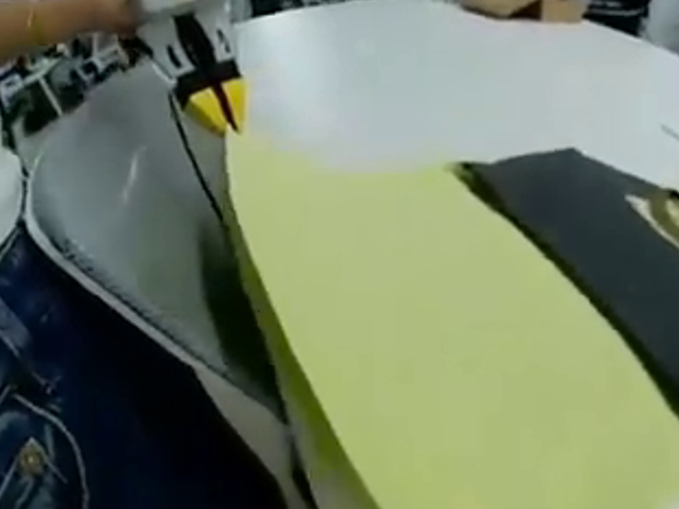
Q1. Tell me the distance between the camera and the dark grey garment at (645, 274). In cm, please. Leave out the unit.
A1. 27.7

Q2. How far does the spot at (586, 112) lie from the point of view of this shot (cm)? Leave out the unit.
A2. 56.0

Q3. Range to the spot at (132, 46) (cm)? Leave out the unit.
A3. 34.3

Q4. Please estimate how far the dark grey garment at (645, 274) lies from the spot at (586, 112). In cm, please. Leave out the unit.
A4. 37.5

Q5. Looking at this photo, what's the depth of the spot at (409, 352) (cm)? Leave out the unit.
A5. 24.4

Q6. Give me the direct distance from the spot at (411, 405) to the spot at (477, 25). In cm, please. Leave out the unit.
A6. 113.2

Q7. How far away from the viewer does the spot at (477, 25) sit (cm)? Leave out the unit.
A7. 106.9

Q8. Which has the lower depth value, the spot at (380, 169) or the spot at (511, 40)?
A8. spot at (380, 169)

